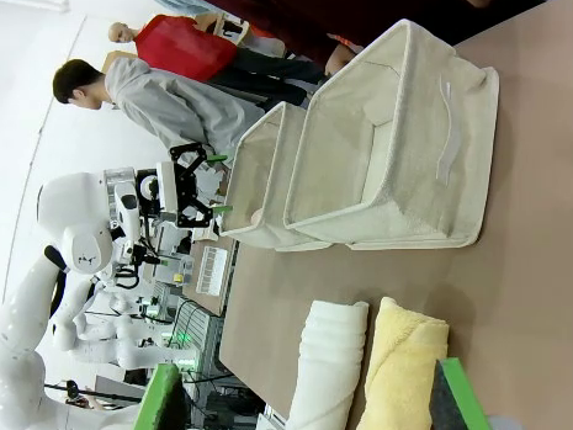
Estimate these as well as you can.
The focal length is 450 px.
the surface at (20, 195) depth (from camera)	4627 millimeters
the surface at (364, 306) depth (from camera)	575 millimeters
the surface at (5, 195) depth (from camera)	4567 millimeters
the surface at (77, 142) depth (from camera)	4872 millimeters
